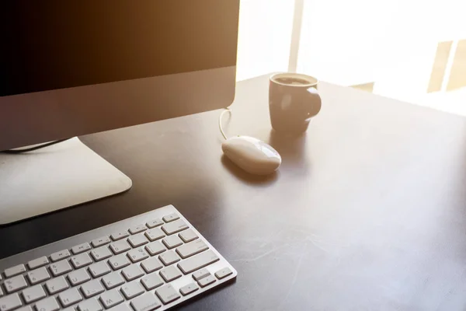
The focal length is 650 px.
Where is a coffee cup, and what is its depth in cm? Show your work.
Location: (293, 102)
Endpoints: (290, 132), (296, 73)
Apparent size = sqrt((296 - 290)^2 + (132 - 73)^2) = 59 px
Actual size: about 10.6 cm
Distance = focal length * actual size / apparent size = 650 * 10.6 / 59 = 116.8 cm
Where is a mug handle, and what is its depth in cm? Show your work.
Location: (314, 101)
Endpoints: (312, 86), (314, 115)
Apparent size = sqrt((314 - 312)^2 + (115 - 86)^2) = 29 px
Actual size: about 5.1 cm
Distance = focal length * actual size / apparent size = 650 * 5.1 / 29 = 114.3 cm
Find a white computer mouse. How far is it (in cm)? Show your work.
Location: (252, 155)
Endpoints: (223, 143), (279, 165)
Apparent size = sqrt((279 - 223)^2 + (165 - 143)^2) = 60 px
Actual size: about 9.6 cm
Distance = focal length * actual size / apparent size = 650 * 9.6 / 60 = 104.0 cm
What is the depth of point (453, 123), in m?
1.238
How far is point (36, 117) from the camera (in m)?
0.888
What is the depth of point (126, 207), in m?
0.932
